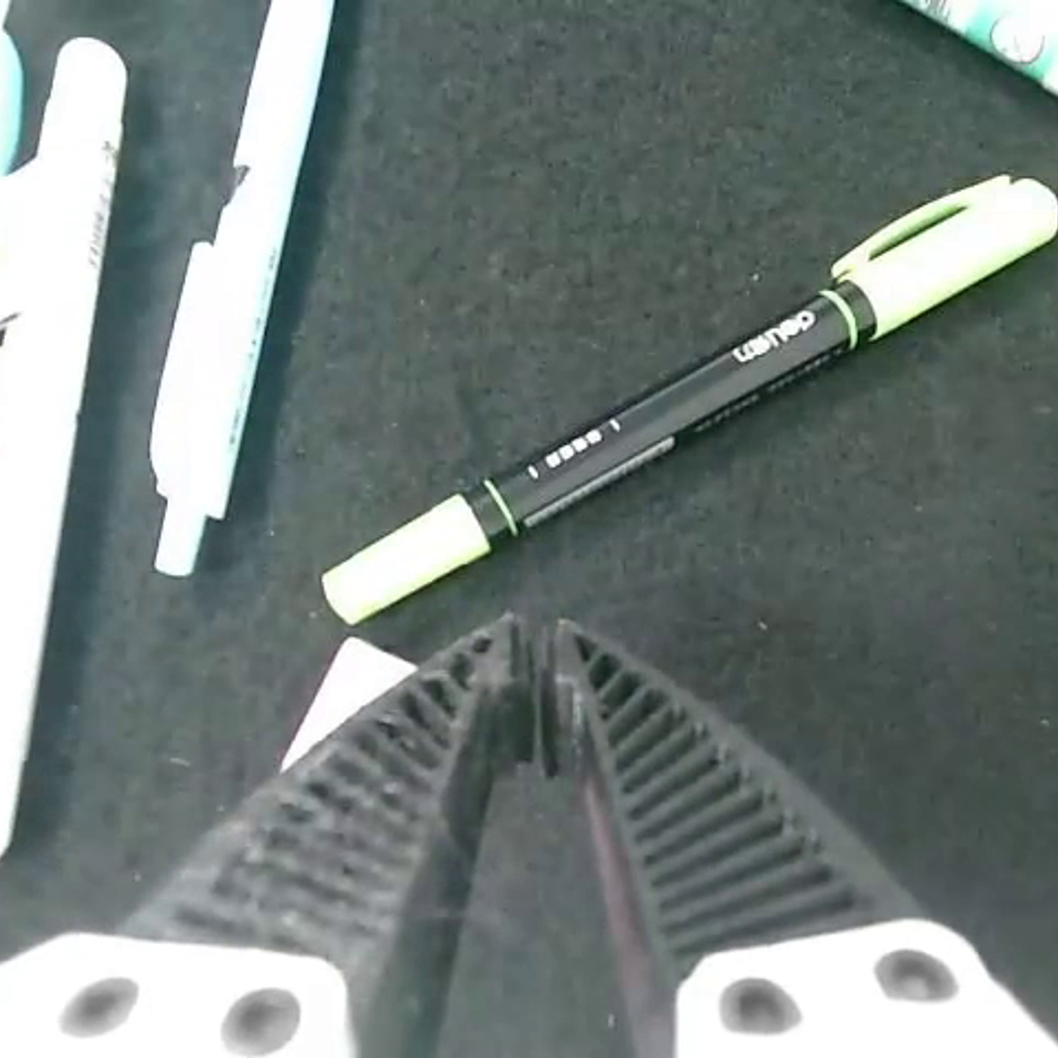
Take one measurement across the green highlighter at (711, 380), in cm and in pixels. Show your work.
Physical span ≈ 14.2 cm
Edges: (328, 599), (1046, 189)
Span in the image = √((1046 − 328)² + (599 − 189)²) = 827 px
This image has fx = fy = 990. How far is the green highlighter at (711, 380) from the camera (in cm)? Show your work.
Depth = focal length × physical span / span in the image = 990 × 14.2 / 827 = 17.0 cm
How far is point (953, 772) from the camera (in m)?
0.158
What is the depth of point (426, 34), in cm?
19.7
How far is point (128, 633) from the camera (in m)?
0.163
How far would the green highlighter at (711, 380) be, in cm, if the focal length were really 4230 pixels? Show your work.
Depth = focal length × physical span / span in the image = 4230 × 14.2 / 827 = 72.6 cm
